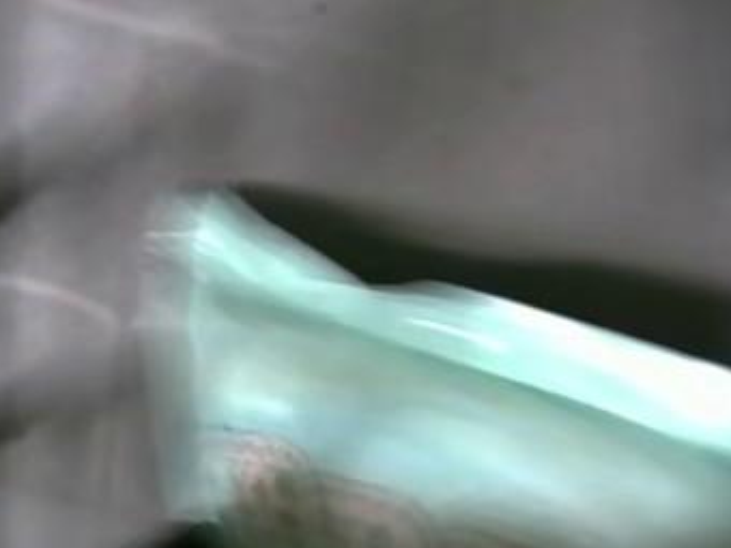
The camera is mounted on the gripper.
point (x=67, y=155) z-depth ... 9.5 centimetres
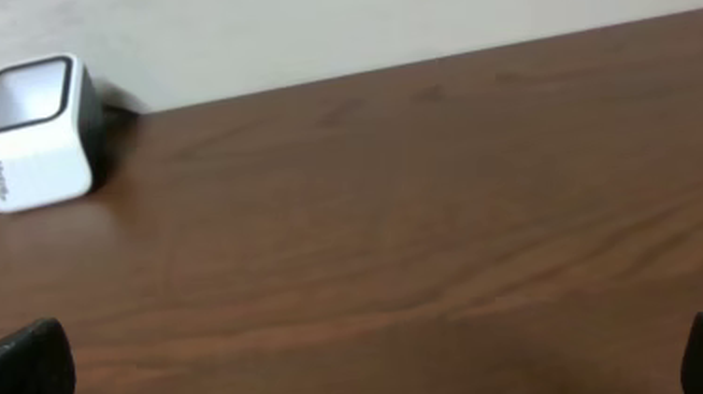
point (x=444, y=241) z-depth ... 37.3 centimetres
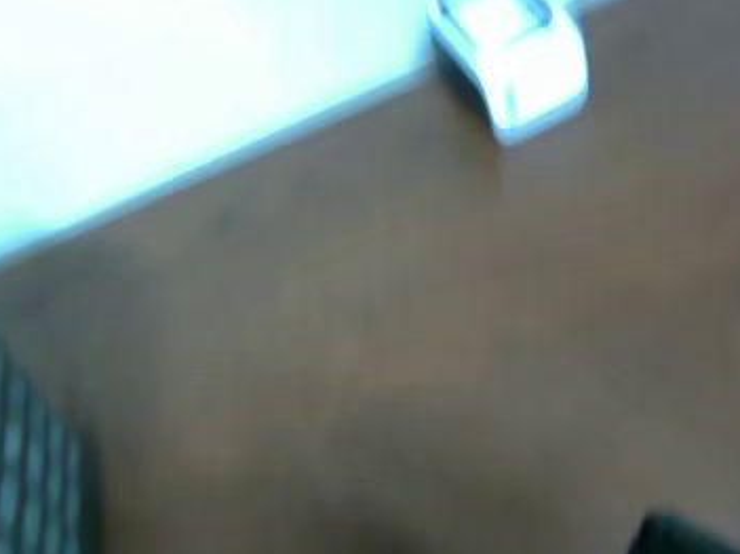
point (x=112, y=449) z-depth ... 45.4 centimetres
